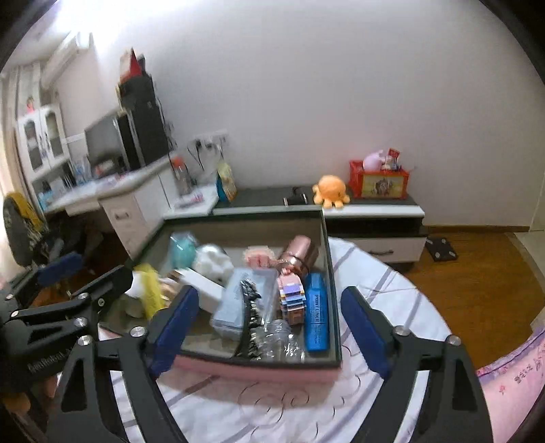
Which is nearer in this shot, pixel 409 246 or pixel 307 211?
pixel 307 211

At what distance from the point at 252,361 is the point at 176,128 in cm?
141.8

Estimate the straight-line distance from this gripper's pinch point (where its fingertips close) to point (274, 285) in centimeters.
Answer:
10.8

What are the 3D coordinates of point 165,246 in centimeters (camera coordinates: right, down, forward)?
(-18.4, 2.4, 34.3)

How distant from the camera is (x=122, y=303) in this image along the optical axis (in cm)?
22.2

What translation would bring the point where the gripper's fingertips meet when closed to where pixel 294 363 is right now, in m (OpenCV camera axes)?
(0.018, 0.061, 0.006)

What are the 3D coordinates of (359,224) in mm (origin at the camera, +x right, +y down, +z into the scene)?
(464, -44, 995)

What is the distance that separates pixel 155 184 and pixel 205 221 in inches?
35.66

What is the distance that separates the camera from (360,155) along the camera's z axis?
1.13m

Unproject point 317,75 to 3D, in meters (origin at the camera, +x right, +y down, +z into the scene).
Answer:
(0.274, -0.872, 0.893)

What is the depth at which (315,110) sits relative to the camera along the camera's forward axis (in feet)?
3.35

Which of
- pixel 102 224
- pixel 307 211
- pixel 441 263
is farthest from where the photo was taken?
pixel 102 224

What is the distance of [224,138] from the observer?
118.1 cm

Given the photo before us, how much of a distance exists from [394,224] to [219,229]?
3.185ft

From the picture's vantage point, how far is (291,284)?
207 millimetres

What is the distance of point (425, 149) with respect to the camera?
100.5cm

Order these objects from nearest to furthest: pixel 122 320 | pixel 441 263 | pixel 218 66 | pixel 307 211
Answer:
pixel 122 320 → pixel 307 211 → pixel 218 66 → pixel 441 263

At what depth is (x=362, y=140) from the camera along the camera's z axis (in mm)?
1071

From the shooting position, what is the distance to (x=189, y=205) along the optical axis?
1.15 metres

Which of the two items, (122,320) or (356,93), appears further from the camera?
(356,93)

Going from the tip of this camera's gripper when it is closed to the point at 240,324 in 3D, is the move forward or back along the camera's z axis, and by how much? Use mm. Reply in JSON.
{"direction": "forward", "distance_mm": 64}

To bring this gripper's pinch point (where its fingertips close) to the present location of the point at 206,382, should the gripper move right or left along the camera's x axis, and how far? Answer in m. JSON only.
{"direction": "left", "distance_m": 0.065}

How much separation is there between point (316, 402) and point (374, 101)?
1.33 m

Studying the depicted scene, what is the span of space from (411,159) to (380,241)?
63.7 centimetres

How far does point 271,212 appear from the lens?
0.33 meters

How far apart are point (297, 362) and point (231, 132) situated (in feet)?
4.15

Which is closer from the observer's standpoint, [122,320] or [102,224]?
[122,320]
